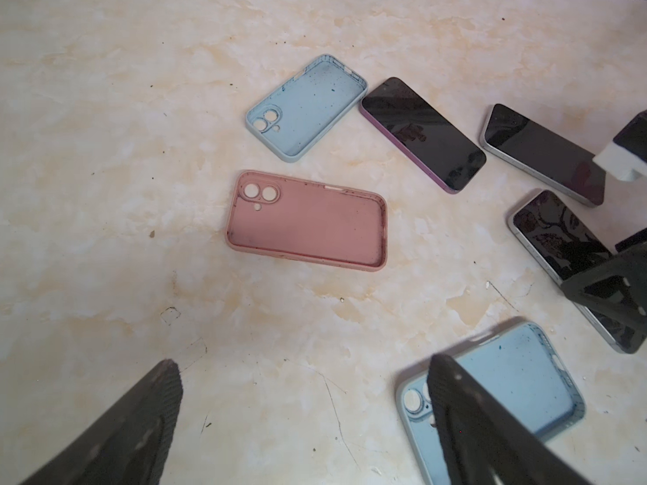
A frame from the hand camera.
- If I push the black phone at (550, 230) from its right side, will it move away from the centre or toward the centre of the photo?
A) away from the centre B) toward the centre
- B
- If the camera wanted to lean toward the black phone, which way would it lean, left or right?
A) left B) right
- B
